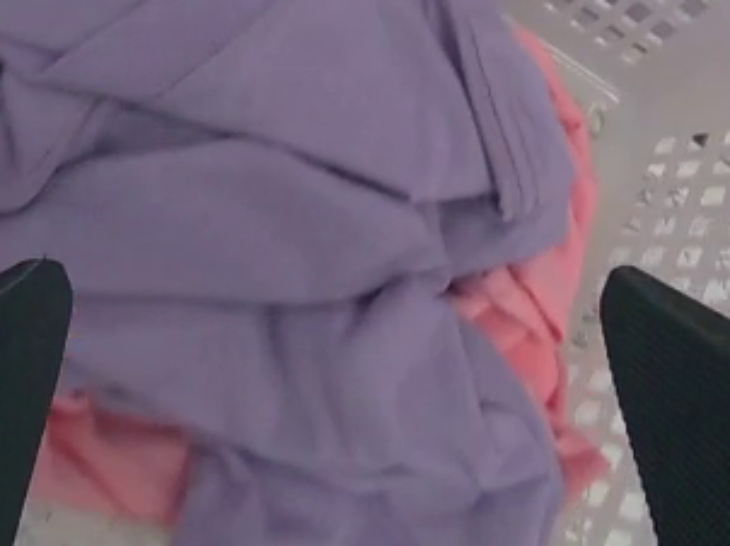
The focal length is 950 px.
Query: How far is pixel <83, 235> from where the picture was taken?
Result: 22.4 centimetres
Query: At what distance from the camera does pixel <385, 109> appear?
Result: 23.0 centimetres
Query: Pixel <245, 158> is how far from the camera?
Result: 22.4 centimetres
